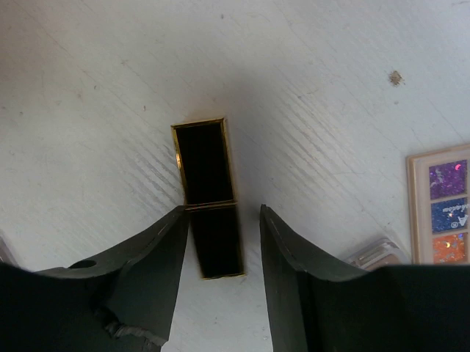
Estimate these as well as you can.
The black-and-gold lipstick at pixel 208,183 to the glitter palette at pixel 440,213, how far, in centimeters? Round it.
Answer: 12cm
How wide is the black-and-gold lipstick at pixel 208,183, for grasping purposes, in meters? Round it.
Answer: Just about 0.03m.
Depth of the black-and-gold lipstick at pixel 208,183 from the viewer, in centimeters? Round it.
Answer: It's about 15cm away.
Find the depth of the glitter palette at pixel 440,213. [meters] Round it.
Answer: Maybe 0.14m.
